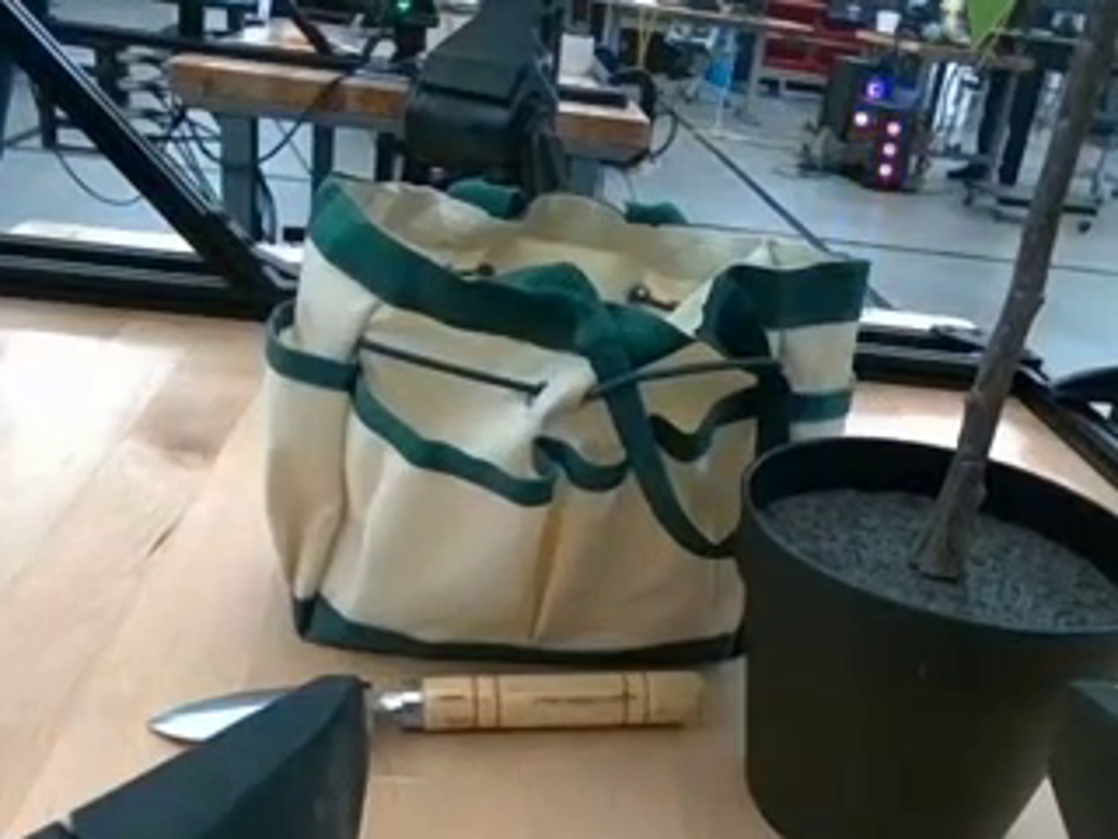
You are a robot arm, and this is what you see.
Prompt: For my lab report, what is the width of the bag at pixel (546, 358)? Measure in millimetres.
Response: 157

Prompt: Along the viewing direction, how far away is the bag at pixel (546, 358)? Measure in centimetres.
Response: 33

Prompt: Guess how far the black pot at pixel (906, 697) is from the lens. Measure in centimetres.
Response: 29

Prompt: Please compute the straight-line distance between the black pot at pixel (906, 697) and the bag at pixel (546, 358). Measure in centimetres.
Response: 14

